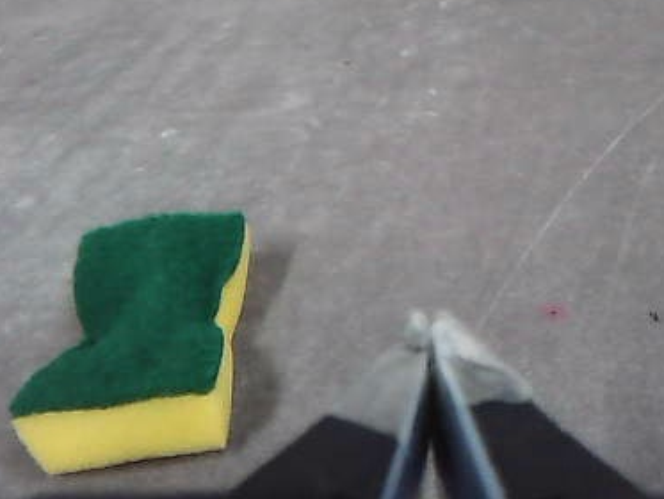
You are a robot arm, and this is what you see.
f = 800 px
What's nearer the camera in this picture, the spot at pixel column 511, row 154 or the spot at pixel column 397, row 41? the spot at pixel column 511, row 154
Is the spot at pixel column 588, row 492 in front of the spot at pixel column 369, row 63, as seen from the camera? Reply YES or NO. YES
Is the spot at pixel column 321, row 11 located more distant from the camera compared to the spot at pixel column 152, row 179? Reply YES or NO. YES
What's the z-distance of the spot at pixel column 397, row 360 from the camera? about 114 mm
